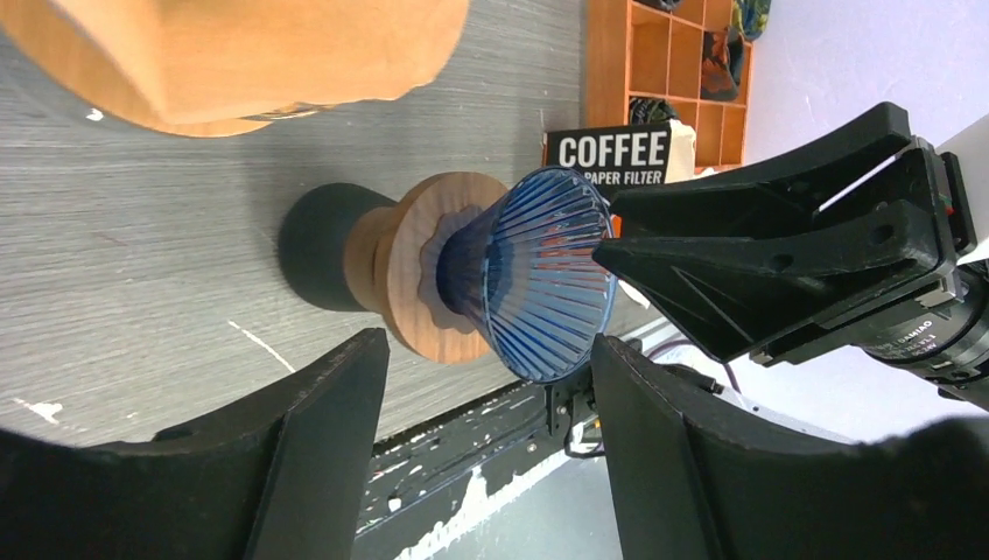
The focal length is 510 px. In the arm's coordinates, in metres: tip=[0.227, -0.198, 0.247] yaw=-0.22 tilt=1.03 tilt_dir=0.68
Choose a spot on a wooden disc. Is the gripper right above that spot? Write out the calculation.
Wooden disc: at (451, 191)
Spot straight below the gripper: (218, 276)
Error right in the picture ≈ 0.061 m
Error up in the picture ≈ 0.049 m
Picture right, in the arm's axes = (cos(yaw), sin(yaw)) = (cos(-0.22), sin(-0.22)) = (0.976, -0.218)
Picture up, in the arm's axes = (-sin(yaw), cos(yaw)) = (0.218, 0.976)
Move = error right * picture right + error up * picture up = 0.061 * (0.976, -0.218) + 0.049 * (0.218, 0.976) = (0.070, 0.035) m
New position = tip + move = (0.227, -0.198) + (0.070, 0.035) = (0.297, -0.163) m
Length of the move = sqrt(0.070^2 + 0.035^2) = 0.078 m
Lined up (within 0.02 m)? 0.078 >= 0.02, so no
